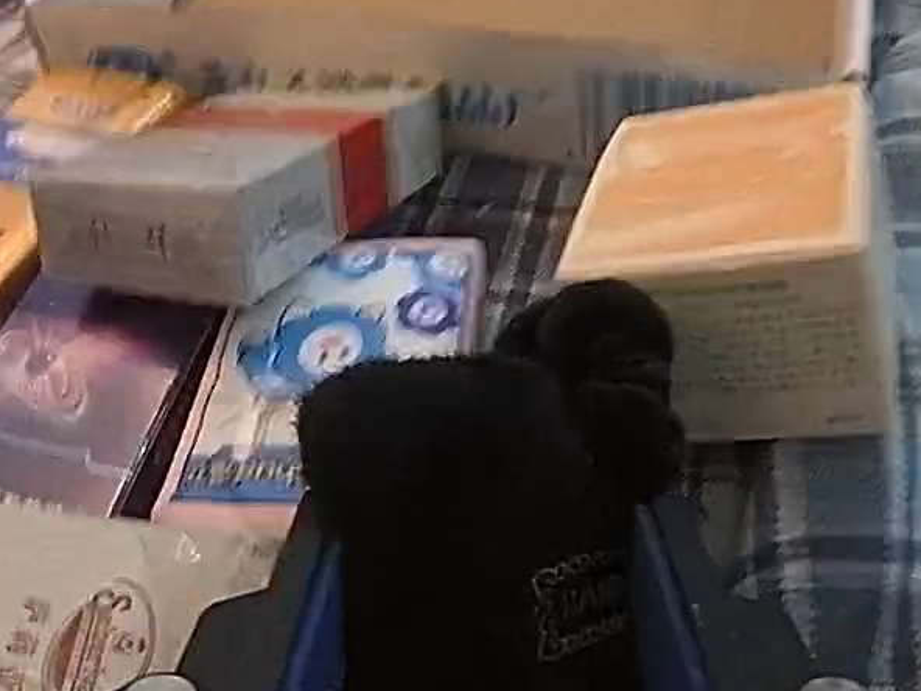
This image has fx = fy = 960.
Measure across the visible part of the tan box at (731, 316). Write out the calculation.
Physical span ≈ 6.2 cm
Edges: (708, 105), (745, 440)
Span in pixels = √((745 - 708)² + (440 - 105)²) = 337 px
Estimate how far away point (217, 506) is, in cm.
15.2
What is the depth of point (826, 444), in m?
0.159
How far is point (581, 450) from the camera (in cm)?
11.7
